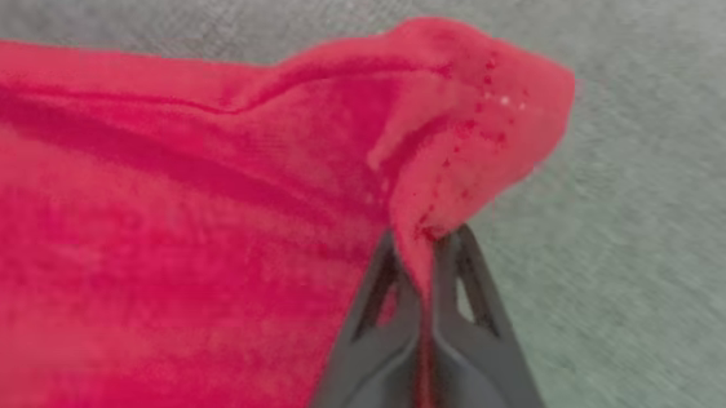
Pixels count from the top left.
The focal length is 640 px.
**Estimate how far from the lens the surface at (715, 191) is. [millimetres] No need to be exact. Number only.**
156

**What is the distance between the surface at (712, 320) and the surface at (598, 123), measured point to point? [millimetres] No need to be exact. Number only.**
56

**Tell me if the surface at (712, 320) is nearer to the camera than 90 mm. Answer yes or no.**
No

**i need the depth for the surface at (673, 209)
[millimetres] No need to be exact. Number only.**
156

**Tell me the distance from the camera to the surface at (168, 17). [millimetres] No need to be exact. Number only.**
157

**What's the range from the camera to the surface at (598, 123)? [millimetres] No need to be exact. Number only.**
156

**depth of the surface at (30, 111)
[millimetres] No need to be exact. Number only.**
147

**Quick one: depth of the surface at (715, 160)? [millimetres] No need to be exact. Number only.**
157

